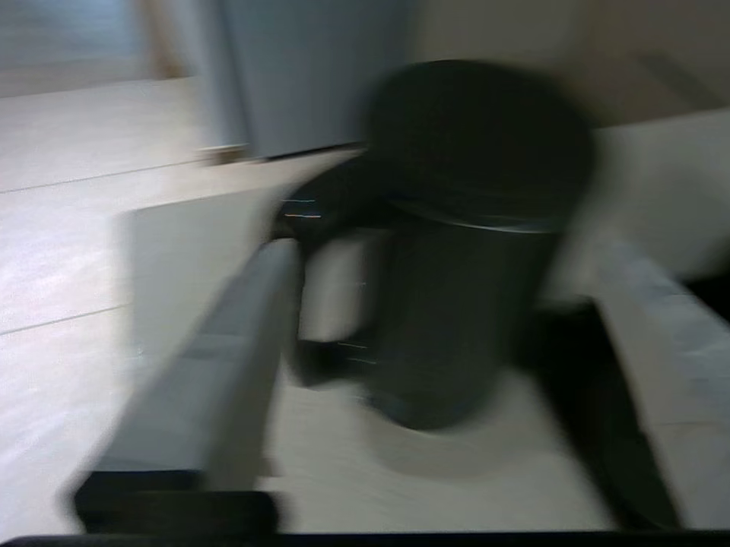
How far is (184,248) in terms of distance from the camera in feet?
1.61

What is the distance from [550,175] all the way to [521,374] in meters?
0.23

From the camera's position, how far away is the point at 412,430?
1.226 ft

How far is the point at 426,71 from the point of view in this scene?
269 millimetres

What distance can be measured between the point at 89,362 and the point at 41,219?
0.65 meters

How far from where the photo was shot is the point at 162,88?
2.23 meters

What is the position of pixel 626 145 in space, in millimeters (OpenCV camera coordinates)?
(328, -161, 594)

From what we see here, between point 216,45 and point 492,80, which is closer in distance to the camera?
point 492,80

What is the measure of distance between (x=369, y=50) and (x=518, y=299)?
1.39 meters

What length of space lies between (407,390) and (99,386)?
1.25m

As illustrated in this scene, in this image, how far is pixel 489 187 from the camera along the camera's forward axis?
0.21m

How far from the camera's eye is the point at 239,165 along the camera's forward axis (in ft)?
6.23

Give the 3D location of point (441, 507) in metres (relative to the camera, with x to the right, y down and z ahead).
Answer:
(0.054, 0.164, 0.338)

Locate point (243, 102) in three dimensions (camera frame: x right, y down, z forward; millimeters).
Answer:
(-355, -507, 1493)

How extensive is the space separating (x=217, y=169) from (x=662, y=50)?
1.54m

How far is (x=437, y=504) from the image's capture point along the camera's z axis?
34.0cm

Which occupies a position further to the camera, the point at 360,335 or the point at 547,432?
the point at 547,432

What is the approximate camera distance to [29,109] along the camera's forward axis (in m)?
2.15

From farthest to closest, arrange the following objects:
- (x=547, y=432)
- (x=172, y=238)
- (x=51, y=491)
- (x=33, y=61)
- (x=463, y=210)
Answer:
(x=33, y=61) > (x=51, y=491) > (x=172, y=238) > (x=547, y=432) > (x=463, y=210)

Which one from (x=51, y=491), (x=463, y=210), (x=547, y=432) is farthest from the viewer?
(x=51, y=491)

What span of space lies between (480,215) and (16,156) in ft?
7.37

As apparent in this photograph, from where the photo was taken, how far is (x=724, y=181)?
1.829 feet

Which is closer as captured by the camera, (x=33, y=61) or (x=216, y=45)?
(x=216, y=45)
